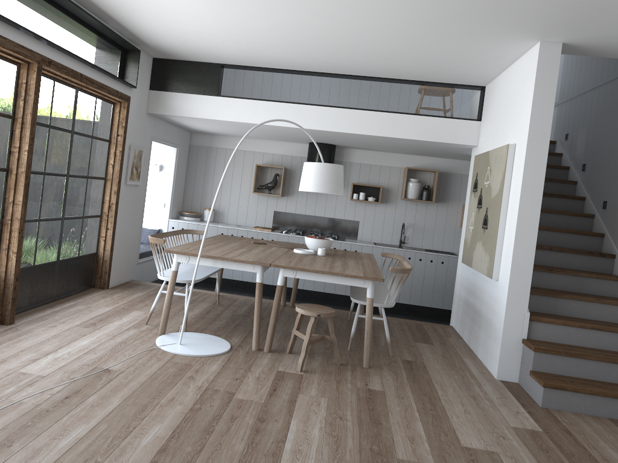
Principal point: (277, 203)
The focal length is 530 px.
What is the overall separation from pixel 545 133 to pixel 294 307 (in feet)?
11.0

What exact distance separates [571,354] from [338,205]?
4.51 meters

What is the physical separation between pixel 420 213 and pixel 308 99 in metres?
2.81

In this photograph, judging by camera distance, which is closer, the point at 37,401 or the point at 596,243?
the point at 37,401

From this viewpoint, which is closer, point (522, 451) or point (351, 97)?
point (522, 451)

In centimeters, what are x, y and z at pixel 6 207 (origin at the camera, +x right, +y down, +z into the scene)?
(-223, 3, 438)

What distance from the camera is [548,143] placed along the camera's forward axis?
4412mm

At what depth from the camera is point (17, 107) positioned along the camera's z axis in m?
4.36

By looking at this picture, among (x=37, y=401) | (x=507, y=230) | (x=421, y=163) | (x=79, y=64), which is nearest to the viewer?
(x=37, y=401)

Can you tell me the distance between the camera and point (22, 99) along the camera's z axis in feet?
14.3

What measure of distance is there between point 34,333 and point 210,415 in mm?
1943

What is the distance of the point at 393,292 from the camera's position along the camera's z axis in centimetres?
522

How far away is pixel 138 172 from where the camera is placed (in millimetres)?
6636

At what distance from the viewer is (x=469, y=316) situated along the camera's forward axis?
562cm

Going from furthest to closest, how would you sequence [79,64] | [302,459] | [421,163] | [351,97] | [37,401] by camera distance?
[421,163], [351,97], [79,64], [37,401], [302,459]

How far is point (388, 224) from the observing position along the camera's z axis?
26.9ft

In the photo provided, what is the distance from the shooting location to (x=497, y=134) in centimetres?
540

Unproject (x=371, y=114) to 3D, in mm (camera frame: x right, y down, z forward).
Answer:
(1105, -1056, 6341)

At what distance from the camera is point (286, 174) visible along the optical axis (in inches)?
330

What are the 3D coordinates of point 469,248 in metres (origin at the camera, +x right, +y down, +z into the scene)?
(2.06, 0.49, 5.74)

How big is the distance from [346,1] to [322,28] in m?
0.71

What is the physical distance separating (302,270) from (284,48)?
8.07 feet

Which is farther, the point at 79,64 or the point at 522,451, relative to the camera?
the point at 79,64
